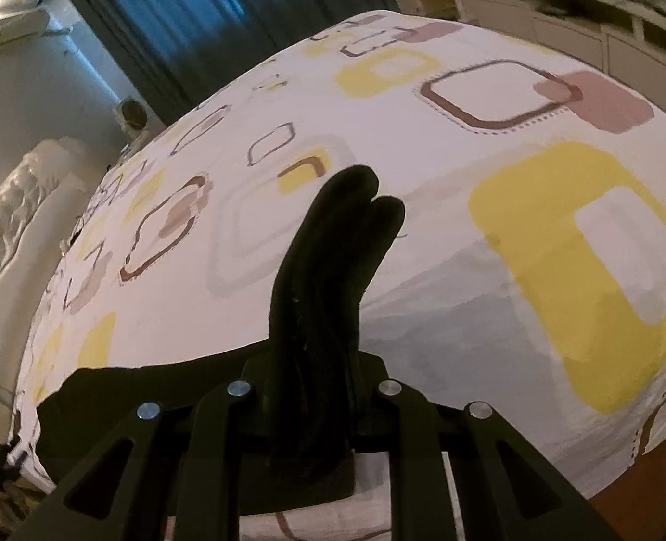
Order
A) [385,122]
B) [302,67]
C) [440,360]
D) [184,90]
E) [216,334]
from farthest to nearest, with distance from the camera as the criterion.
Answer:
[184,90] → [302,67] → [385,122] → [216,334] → [440,360]

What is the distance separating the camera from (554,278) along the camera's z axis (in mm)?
189

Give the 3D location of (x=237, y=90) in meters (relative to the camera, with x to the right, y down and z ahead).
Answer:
(-0.391, -0.752, 1.025)

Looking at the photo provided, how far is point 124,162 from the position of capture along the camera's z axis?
1410mm

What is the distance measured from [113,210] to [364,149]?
101.1 centimetres

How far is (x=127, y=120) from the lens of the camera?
74.45 inches

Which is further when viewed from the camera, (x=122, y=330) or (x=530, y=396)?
(x=122, y=330)

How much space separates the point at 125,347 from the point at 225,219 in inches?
10.54

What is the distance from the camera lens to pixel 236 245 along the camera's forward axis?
38.6 centimetres

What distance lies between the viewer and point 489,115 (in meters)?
0.318

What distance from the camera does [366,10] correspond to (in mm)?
2012

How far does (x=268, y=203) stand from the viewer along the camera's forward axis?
16.07 inches

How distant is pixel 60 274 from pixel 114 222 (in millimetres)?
488

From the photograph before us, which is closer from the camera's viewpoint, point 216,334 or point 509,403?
point 509,403

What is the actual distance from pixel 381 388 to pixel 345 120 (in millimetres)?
473

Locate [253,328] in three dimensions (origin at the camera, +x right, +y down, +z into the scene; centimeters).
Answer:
(-8.1, 6.0, 29.3)

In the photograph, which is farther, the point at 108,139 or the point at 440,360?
the point at 108,139

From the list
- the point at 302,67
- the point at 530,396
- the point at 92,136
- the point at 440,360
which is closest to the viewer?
the point at 530,396

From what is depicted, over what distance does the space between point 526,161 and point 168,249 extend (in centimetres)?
55.9

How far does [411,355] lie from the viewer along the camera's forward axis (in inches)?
8.44

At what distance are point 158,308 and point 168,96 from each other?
2913 mm

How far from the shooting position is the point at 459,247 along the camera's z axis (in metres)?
0.244

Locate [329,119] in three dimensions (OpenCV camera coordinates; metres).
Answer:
(-0.004, -0.270, 0.482)
